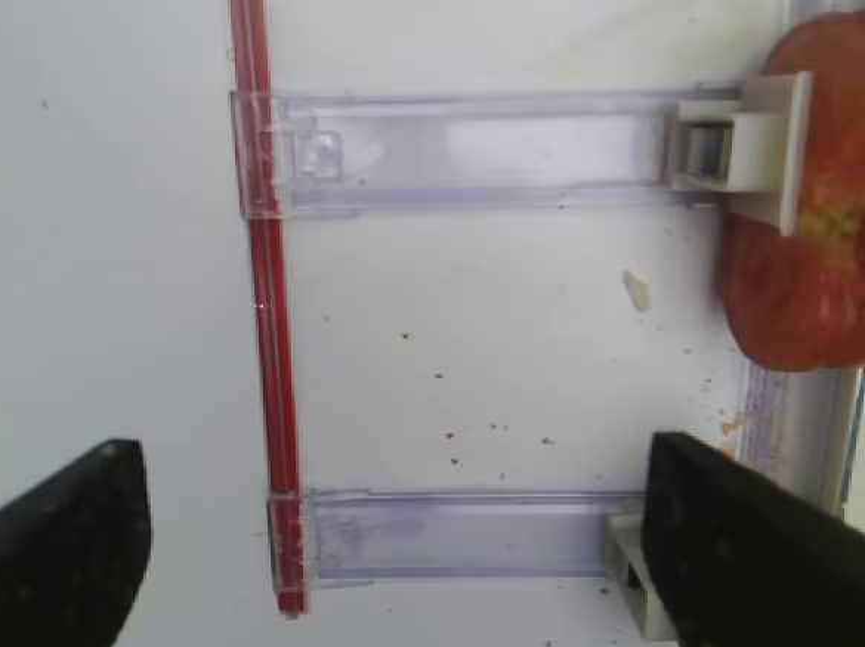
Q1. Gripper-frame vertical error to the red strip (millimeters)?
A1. Up: 62 millimetres.

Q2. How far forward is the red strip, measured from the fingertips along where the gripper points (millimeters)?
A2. 135 millimetres.

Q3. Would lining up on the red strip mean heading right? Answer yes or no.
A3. No.

